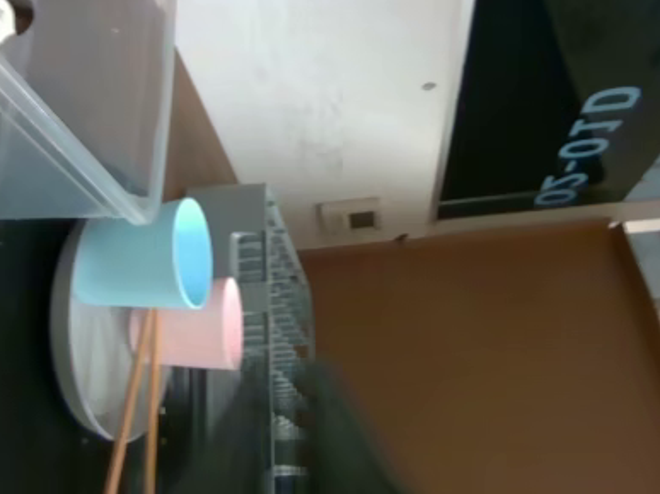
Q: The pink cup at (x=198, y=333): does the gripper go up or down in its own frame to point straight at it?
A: down
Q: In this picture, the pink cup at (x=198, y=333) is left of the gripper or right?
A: left
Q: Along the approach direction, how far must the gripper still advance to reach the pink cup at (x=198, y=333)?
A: approximately 0.271 meters
